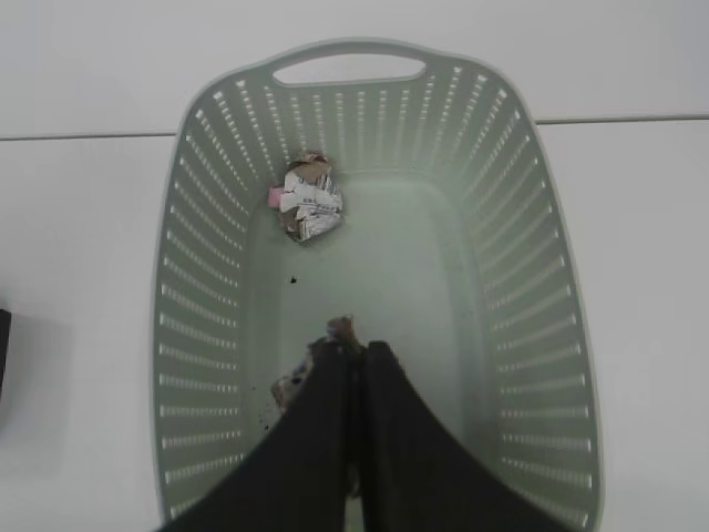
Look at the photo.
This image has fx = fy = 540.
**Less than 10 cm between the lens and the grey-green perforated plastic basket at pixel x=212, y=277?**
No.

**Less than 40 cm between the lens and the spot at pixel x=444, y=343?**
Yes.

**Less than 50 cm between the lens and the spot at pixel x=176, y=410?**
Yes.

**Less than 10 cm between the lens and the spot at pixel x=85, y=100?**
No.

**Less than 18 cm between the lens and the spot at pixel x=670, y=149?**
No.

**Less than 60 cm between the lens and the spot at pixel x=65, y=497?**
Yes.

